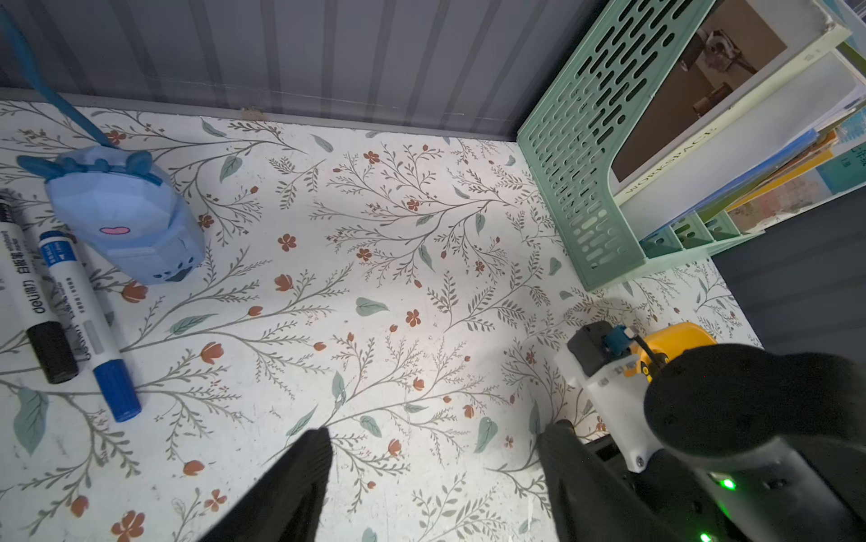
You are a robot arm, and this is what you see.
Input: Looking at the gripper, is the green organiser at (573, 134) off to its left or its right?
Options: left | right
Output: right
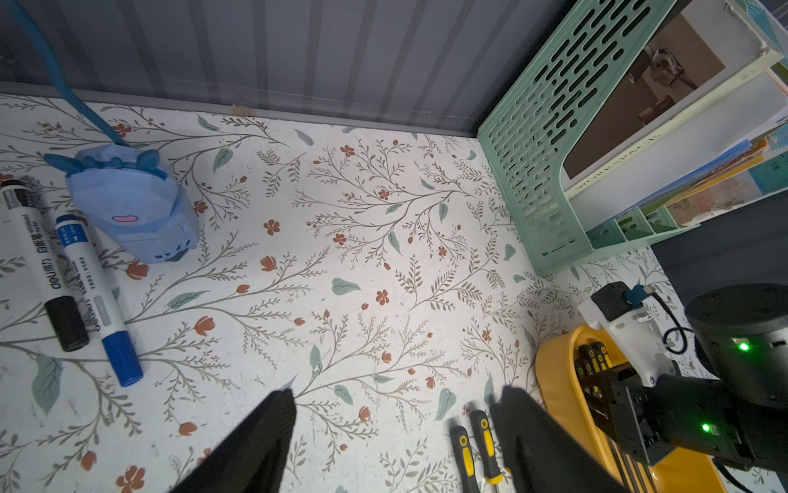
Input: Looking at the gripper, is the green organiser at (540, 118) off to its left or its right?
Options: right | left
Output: right
